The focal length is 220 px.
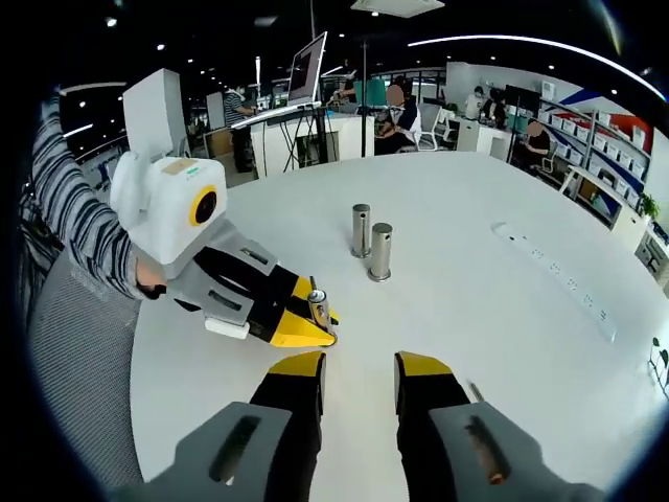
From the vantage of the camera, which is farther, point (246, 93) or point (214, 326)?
point (246, 93)

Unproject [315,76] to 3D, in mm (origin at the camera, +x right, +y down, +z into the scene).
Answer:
(-95, -512, 474)

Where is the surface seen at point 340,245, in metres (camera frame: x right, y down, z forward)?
(-0.011, -0.014, 0.295)

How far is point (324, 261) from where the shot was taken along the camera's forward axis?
27.1cm

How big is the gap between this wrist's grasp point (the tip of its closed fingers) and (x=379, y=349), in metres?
0.063

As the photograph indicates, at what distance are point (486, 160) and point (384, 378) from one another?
0.892 metres

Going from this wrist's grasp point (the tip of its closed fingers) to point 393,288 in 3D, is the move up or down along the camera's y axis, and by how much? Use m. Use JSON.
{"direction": "up", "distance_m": 0.027}

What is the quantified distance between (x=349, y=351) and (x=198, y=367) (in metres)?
0.151

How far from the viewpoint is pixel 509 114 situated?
90.92 inches

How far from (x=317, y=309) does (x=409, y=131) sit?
245.9 cm

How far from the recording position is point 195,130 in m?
3.304

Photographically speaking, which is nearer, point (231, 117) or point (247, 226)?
point (247, 226)

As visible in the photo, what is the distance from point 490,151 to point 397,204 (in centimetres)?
356.9

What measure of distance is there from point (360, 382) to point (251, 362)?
0.321 ft

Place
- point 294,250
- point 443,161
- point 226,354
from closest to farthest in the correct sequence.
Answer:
1. point 226,354
2. point 294,250
3. point 443,161

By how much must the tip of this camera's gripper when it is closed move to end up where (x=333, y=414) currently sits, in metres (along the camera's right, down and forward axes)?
(-0.015, 0.059, 0.011)

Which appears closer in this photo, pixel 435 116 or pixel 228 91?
pixel 435 116

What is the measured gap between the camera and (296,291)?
0.169 metres

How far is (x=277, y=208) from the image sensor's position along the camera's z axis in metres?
0.385

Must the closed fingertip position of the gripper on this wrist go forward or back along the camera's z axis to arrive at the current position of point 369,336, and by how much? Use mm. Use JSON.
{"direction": "forward", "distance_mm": 66}

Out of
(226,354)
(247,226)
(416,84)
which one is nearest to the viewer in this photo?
(226,354)

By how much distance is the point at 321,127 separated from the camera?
0.737 meters

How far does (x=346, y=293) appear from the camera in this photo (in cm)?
23.1

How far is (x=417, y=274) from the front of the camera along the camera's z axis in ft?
0.815

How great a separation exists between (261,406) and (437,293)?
20.8cm

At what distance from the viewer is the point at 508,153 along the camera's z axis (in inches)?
104.83

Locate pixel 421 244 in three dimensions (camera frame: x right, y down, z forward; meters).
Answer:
(0.100, -0.016, 0.291)
